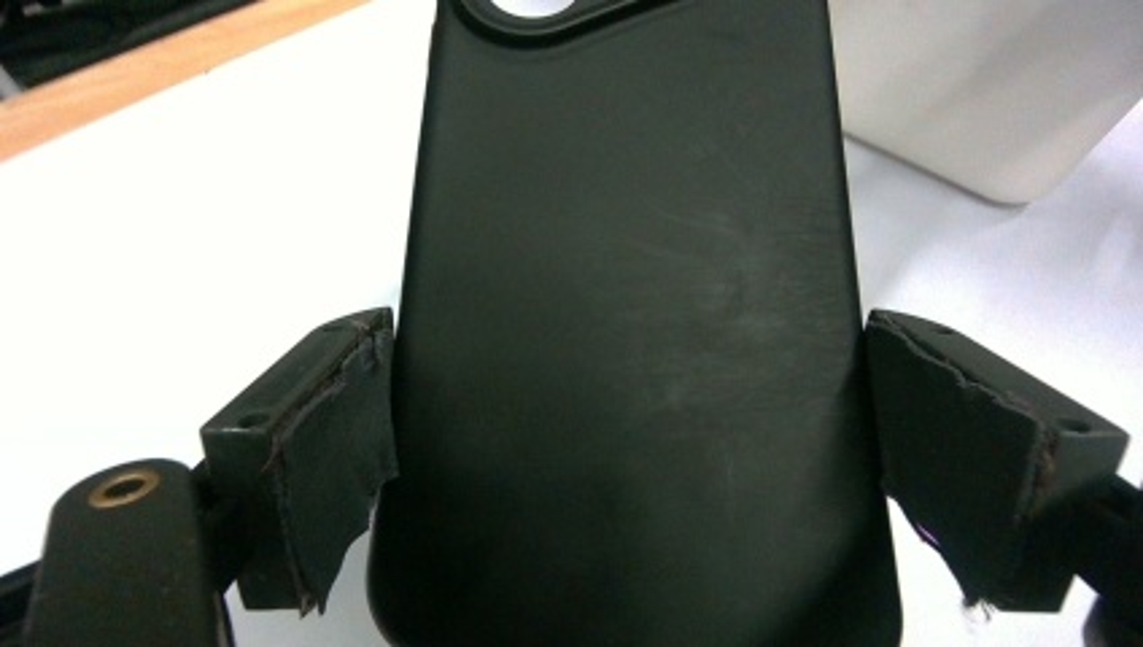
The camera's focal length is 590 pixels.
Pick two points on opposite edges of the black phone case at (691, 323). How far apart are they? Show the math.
Physical span ≈ 7.5 cm
Edge pixels: (400, 323), (858, 323)
Span in pixels = 858 − 400 = 458 px
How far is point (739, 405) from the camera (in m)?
0.091
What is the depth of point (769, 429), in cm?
8.9
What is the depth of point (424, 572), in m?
0.085
